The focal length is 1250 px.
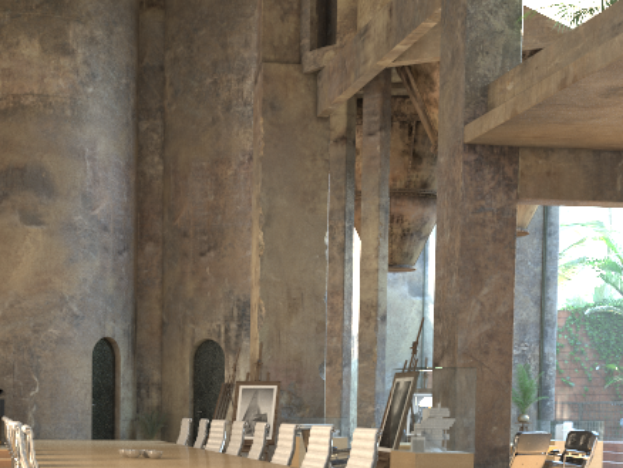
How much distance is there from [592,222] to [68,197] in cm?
1999

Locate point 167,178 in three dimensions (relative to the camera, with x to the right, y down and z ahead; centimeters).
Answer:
(-317, -119, 2809)

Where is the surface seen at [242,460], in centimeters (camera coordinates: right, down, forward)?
(-47, 157, 872)

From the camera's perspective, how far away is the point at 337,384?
68.9 feet

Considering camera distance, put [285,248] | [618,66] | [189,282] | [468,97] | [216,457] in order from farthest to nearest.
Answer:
1. [189,282]
2. [285,248]
3. [468,97]
4. [618,66]
5. [216,457]

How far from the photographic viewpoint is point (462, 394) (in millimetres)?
55813

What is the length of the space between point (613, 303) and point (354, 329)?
39.6 ft

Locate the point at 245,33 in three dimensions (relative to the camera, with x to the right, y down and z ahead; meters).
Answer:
(-1.42, -4.06, 27.35)

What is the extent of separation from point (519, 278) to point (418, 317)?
9051 mm

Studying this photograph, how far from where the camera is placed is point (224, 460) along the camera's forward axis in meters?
8.68

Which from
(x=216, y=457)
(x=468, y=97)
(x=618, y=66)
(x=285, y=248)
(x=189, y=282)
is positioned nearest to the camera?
(x=216, y=457)

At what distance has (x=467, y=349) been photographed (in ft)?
43.3

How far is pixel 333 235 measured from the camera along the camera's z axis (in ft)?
70.2

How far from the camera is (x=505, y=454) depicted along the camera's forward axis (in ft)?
43.1

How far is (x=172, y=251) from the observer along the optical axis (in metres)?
27.7

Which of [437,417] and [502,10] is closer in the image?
[502,10]

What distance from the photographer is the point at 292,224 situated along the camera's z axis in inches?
792

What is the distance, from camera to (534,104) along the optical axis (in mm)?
11860

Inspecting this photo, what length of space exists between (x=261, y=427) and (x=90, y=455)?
4.48ft

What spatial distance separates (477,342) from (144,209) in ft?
52.1

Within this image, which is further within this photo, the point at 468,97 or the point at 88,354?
the point at 88,354

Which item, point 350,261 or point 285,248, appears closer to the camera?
point 285,248

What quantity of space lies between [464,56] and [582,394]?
84.7ft
